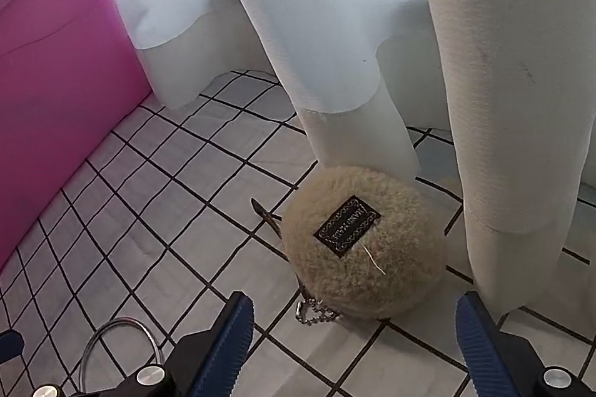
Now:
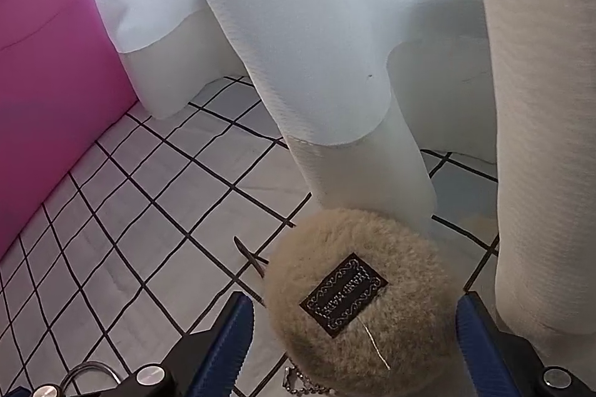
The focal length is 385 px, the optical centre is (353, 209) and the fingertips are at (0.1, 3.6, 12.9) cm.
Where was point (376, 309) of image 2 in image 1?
[373, 234]
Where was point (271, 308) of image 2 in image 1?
[288, 245]
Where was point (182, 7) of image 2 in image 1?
[196, 8]
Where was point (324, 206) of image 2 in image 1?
[328, 166]
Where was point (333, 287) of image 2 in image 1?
[339, 220]
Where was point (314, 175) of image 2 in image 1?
[321, 141]
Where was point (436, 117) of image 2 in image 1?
[419, 99]
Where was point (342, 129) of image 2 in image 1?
[342, 100]
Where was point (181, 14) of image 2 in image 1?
[195, 14]
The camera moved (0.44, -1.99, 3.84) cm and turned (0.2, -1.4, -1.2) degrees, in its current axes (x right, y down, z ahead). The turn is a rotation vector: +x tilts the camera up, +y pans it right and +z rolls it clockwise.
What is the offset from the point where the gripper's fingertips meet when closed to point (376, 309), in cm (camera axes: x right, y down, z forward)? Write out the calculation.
Match in image 1: (373, 234)
Lens distortion: small
With the camera's turn undone = (373, 234) rotated by (-0.2, 1.4, 1.2) degrees = (382, 236)
Parallax in y = 236 − 309 = -73 px
Pixels from centre = 236 − 209 = 27 px
Depth = (focal length × move down − pixels from centre × move ahead) / parallax = (385 × (-1.99) − 27 × 3.84) / (-73) = (-766.15 − 103.68) / (-73) = -869.83 / (-73) = 11.9 cm
Right of the camera = (x − centre x) × depth / focal length = (376 − 353) × 11.9 / 385 = 0.7 cm
Down from the camera = (y − centre y) × depth / focal length = (309 − 209) × 11.9 / 385 = 3.1 cm
Offset = (right, down, depth) − fingertips = (0.7, 3.1, 11.9) − (0.1, 3.6, 12.9) = (0.6, -0.5, -1.0) cm
If I closed now, would that point be between the fingertips? yes
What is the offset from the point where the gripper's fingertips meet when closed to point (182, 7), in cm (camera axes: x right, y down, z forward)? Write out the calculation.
Match in image 1: (196, 8)
Lens distortion: too large to triangulate
Estimated depth ≈ 23.2 cm
Right of the camera ≈ -12.5 cm
Down from the camera ≈ -14.7 cm
Offset = (right, down, depth) − fingertips = (-12.5, -14.7, 23.2) − (0.1, 3.6, 12.9) = (-12.6, -18.3, 10.3) cm
If I closed now, would that point be between the fingertips? no
